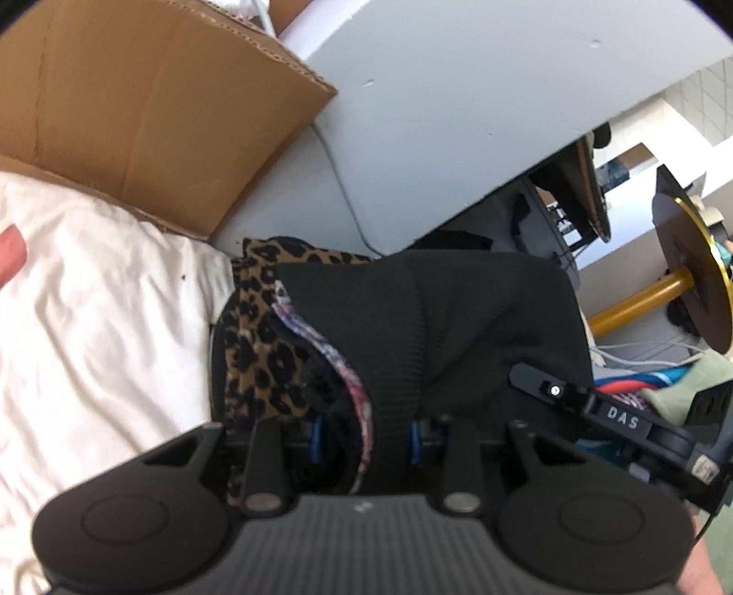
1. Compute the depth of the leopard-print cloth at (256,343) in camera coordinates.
Approx. 21.6 cm
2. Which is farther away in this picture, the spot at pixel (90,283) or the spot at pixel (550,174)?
The spot at pixel (550,174)
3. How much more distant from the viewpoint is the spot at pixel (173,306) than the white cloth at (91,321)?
Approx. 5.4 cm
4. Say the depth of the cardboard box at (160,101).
Approx. 17.0 cm
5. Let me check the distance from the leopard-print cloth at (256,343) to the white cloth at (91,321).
Approx. 13.3 cm
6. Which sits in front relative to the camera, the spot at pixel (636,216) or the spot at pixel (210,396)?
The spot at pixel (210,396)
